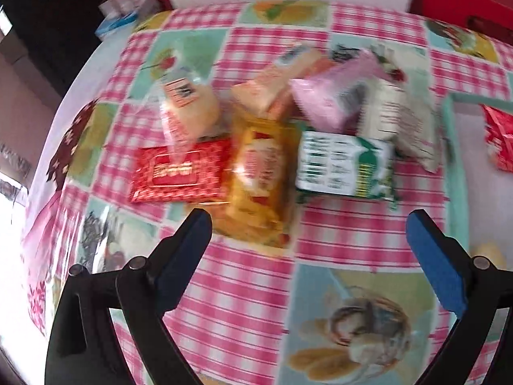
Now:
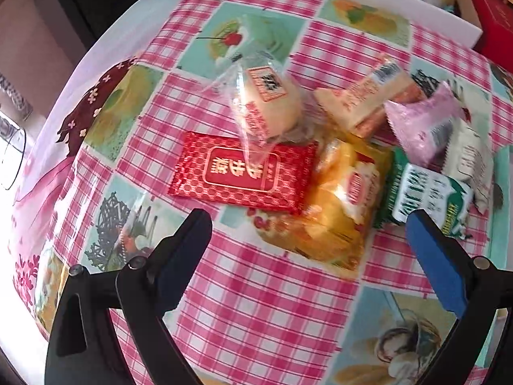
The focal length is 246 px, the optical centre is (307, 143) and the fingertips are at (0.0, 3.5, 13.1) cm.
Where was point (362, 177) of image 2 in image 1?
[258, 152]
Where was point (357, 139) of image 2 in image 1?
[262, 121]
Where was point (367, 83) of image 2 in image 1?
[271, 69]
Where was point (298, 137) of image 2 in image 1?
[216, 132]
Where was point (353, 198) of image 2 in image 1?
[250, 173]
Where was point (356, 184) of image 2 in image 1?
[252, 159]
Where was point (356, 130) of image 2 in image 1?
[266, 114]
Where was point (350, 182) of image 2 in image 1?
[245, 159]
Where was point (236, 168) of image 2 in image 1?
[172, 170]
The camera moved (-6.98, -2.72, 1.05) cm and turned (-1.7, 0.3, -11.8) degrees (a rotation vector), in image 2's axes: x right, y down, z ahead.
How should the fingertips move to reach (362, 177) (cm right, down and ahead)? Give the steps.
Match in image 1: (258, 152)
Lens distortion: small
With the camera's turn undone = (258, 152) rotated by (1.7, -0.3, 11.8) degrees = (257, 134)
Shift in x = 257 - 362 = -105 px
Pixels from centre = 257 - 307 = -50 px
Depth = (focal length · move right - pixels from centre · move ahead) / shift = (246 · (-6.98) - (-50) · 1.05) / (-105) = (-1717.08 - (-52.5)) / (-105) = -1664.58 / (-105) = 15.9 cm
Right of the camera = (x - centre x) · depth / focal length = (362 - 307) · 15.9 / 246 = 3.6 cm
Down from the camera = (y - centre y) · depth / focal length = (177 - 143) · 15.9 / 246 = 2.2 cm
From the fingertips = (right, down, depth) - fingertips = (3.6, 2.2, 15.9) - (0.0, 3.5, 13.1) = (3.6, -1.3, 2.8) cm
Would the fingertips close on that exact spot? no
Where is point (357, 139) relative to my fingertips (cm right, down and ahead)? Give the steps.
Match in image 1: (262, 121)
Lens distortion: small
With the camera's turn undone = (262, 121) rotated by (1.7, -0.3, 11.8) degrees = (267, 105)
Shift in x = 267 - 357 = -90 px
Pixels from centre = 267 - 307 = -40 px
Depth = (focal length · move right - pixels from centre · move ahead) / shift = (246 · (-6.98) - (-40) · 1.05) / (-90) = (-1717.08 - (-42)) / (-90) = -1675.08 / (-90) = 18.6 cm
Right of the camera = (x - centre x) · depth / focal length = (357 - 307) · 18.6 / 246 = 3.8 cm
Down from the camera = (y - centre y) · depth / focal length = (139 - 143) · 18.6 / 246 = -0.3 cm
From the fingertips = (right, down, depth) - fingertips = (3.8, -0.3, 18.6) - (0.0, 3.5, 13.1) = (3.8, -3.8, 5.5) cm
Would the fingertips close on that exact spot? no
